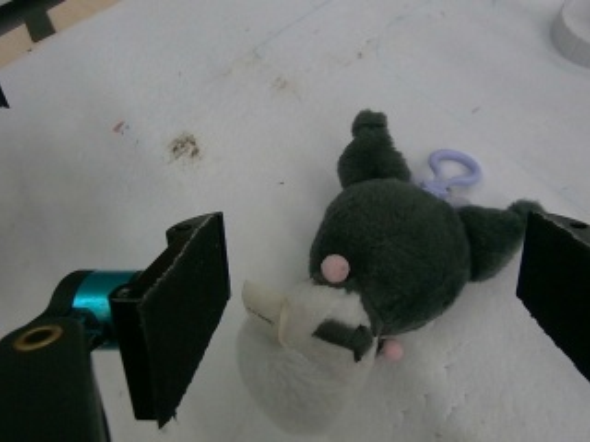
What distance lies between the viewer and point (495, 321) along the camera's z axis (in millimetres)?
164

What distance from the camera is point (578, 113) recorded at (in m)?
0.201

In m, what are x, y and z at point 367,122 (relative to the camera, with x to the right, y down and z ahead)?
(0.033, -0.045, 0.179)

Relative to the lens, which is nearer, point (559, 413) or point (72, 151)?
point (559, 413)

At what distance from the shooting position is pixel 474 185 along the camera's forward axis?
0.642 feet

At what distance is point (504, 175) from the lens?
0.637 ft

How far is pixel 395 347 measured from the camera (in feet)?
0.541

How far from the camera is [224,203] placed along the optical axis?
0.739ft

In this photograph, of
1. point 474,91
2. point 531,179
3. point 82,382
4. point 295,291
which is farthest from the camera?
point 474,91

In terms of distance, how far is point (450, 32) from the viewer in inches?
9.82

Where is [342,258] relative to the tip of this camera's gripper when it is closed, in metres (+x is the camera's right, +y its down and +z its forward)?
(-0.003, 0.007, 0.026)

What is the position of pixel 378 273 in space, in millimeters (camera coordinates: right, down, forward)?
(29, 18, 137)

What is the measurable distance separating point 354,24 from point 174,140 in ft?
0.474

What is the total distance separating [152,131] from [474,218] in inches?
7.96

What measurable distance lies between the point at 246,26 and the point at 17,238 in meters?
0.202

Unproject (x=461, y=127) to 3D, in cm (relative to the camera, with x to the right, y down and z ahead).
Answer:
(9.2, -5.1, 21.3)

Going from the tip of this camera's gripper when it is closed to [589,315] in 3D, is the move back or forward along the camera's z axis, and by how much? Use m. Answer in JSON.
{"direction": "back", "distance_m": 0.039}

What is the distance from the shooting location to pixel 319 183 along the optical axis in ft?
0.713

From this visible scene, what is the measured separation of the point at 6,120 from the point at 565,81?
0.363m

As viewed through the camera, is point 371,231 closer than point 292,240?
Yes

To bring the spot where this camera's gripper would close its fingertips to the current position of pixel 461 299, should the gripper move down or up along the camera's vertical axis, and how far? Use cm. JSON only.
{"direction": "down", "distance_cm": 2.8}

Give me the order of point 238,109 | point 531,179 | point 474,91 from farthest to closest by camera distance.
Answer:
point 238,109, point 474,91, point 531,179

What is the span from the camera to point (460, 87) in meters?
0.227

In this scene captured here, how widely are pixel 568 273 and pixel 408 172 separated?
0.322ft

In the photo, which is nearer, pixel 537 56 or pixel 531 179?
pixel 531 179

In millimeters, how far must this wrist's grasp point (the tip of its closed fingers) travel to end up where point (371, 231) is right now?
30

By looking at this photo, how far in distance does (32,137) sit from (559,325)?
1.043 feet
